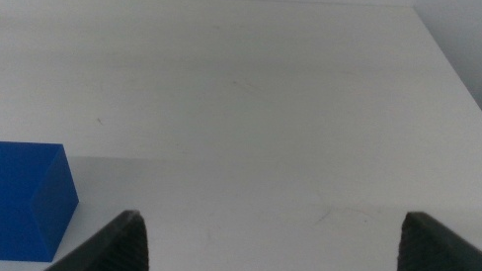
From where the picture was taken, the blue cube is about 24cm away.
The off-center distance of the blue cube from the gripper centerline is 14cm left.
